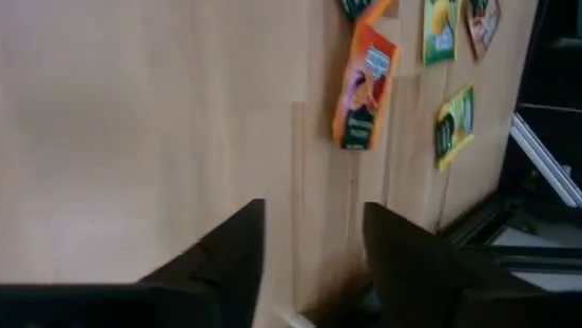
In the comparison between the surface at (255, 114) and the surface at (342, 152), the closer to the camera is the surface at (255, 114).
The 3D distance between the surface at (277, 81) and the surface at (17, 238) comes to 12.9 centimeters.
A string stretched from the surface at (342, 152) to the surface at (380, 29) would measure 8.6 centimeters.
